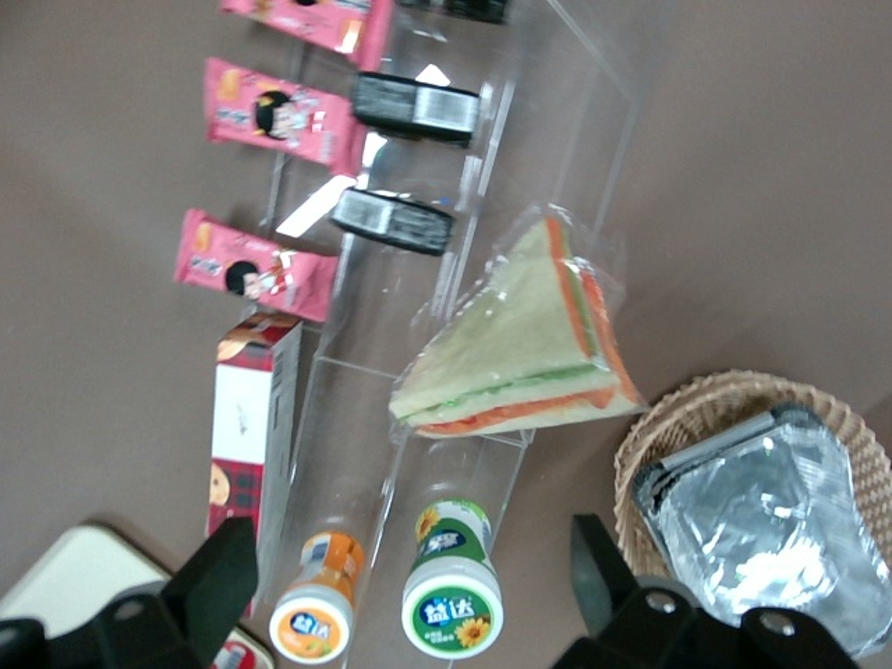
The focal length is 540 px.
For pointing at the sandwich, the required shift in the wrist image is up.
The sandwich has a depth from the camera of 24 centimetres.
Relative to my fingers, the sandwich is on my right.
